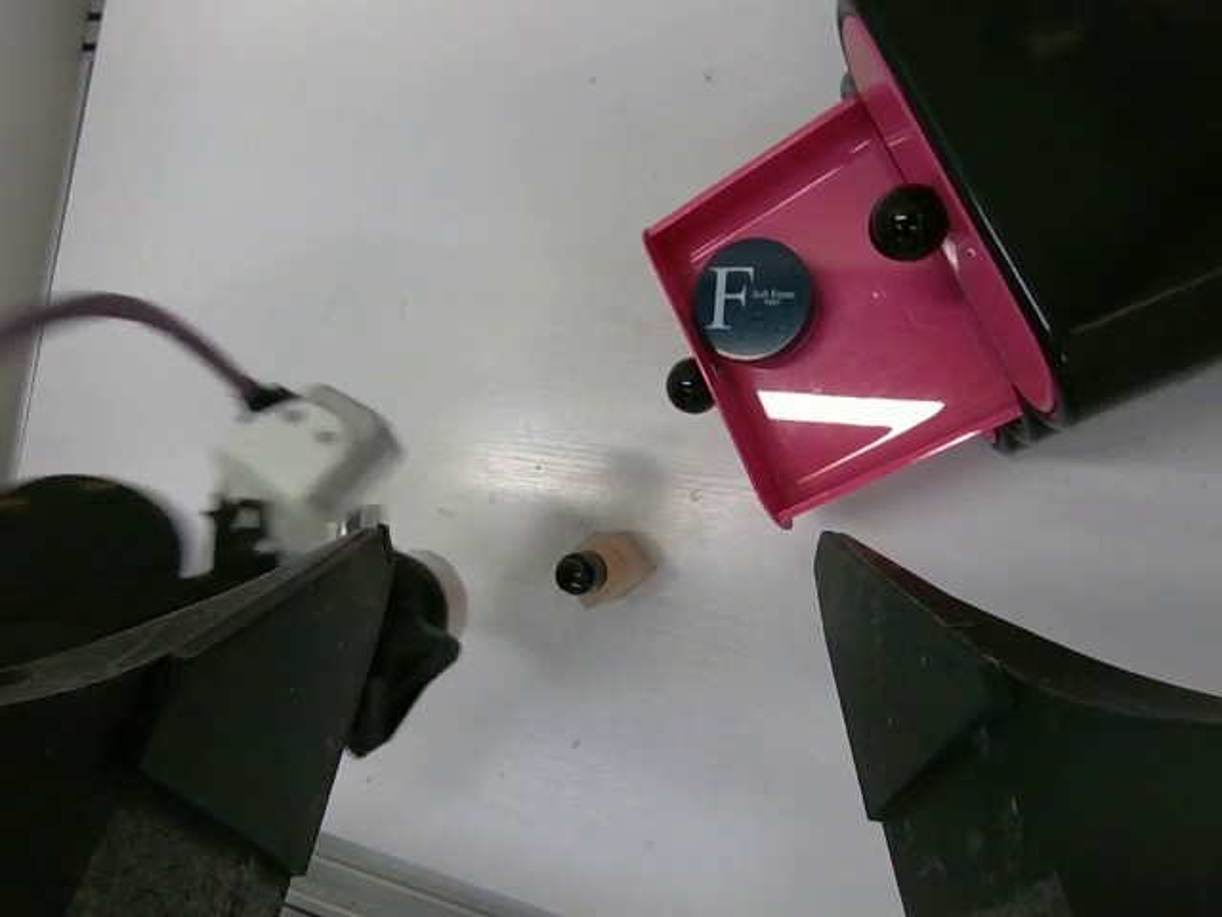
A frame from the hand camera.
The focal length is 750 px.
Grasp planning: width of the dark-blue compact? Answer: 60 mm.
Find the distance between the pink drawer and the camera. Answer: 369 mm.
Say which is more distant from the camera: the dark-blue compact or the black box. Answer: The dark-blue compact.
